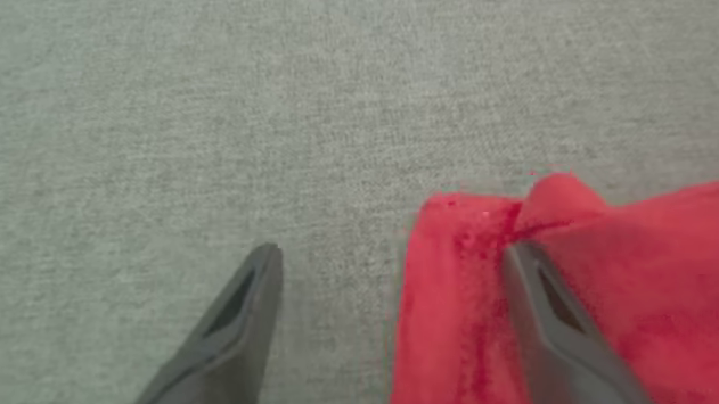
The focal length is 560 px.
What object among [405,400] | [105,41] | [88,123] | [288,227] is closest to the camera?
[405,400]

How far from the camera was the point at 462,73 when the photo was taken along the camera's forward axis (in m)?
0.142

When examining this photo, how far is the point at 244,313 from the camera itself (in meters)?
0.088

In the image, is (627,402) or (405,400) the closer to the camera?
(627,402)

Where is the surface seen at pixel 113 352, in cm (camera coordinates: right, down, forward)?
(-4.5, 2.8, 10.2)

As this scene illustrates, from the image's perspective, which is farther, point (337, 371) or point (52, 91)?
point (52, 91)

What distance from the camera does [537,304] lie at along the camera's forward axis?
8.9 centimetres

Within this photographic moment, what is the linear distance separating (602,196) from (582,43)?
52 mm

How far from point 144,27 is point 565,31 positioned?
11.8cm

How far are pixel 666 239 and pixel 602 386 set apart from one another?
0.044 metres

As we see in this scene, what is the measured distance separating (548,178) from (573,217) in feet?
0.038

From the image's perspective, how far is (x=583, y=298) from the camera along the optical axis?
0.330 ft

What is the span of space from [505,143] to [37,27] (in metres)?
0.139

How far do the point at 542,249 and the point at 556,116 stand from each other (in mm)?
43

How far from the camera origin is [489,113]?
133 mm

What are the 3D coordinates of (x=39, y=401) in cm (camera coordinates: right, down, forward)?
(-5.7, 3.6, 9.8)

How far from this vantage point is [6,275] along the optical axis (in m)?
0.114

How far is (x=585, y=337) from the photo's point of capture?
8.1cm

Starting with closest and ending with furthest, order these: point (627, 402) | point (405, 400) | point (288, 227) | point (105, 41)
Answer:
point (627, 402)
point (405, 400)
point (288, 227)
point (105, 41)

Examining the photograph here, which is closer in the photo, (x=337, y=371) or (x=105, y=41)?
(x=337, y=371)

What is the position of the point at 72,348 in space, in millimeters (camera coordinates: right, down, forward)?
(-54, 28, 103)

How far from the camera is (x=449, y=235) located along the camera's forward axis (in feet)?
0.368

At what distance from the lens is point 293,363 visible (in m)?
0.099
